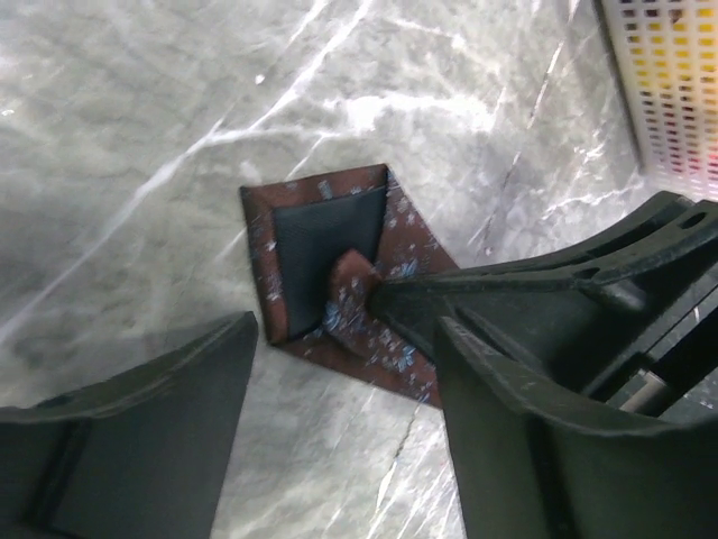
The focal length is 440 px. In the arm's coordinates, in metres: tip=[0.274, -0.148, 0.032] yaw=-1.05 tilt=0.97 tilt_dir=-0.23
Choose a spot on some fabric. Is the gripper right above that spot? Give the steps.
Fabric: pixel (350, 343)
Going straight down, the gripper lands at: (303, 310)
Offset right in the image: about 0.023 m
Offset up in the image: about -0.019 m
Image right, in the arm's axes = (cos(yaw), sin(yaw)) = (cos(-1.05), sin(-1.05)) = (0.498, -0.867)
Image up, in the arm's axes = (-sin(yaw), cos(yaw)) = (0.867, 0.498)
Move = offset right * image right + offset up * image up = 0.023 * (0.498, -0.867) + (-0.019) * (0.867, 0.498) = (-0.005, -0.029) m
Target = tip + move = (0.274, -0.148) + (-0.005, -0.029) = (0.269, -0.177) m
Distance to move = sqrt((-0.005)^2 + (-0.029)^2) = 0.029 m
Lined up (within 0.02 m)? 0.029 >= 0.02, so no
